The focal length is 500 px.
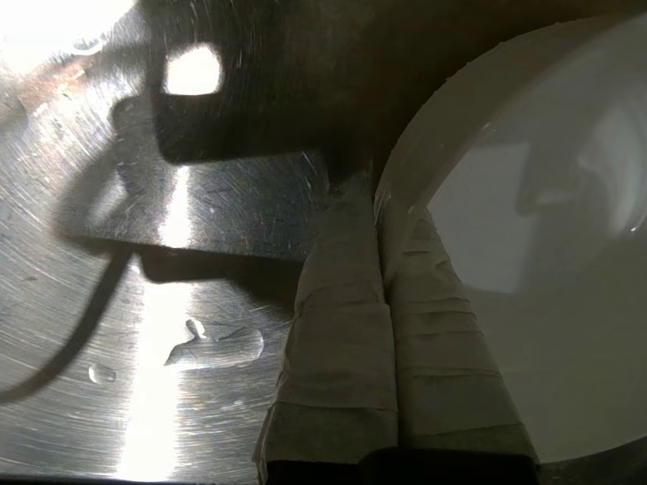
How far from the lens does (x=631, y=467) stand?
228 mm

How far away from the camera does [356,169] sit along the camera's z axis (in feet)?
0.447

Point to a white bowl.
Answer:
(641, 230)

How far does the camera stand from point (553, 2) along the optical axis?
125 millimetres

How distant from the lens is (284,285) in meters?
0.149

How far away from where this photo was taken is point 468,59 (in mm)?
128

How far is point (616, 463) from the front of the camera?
225mm
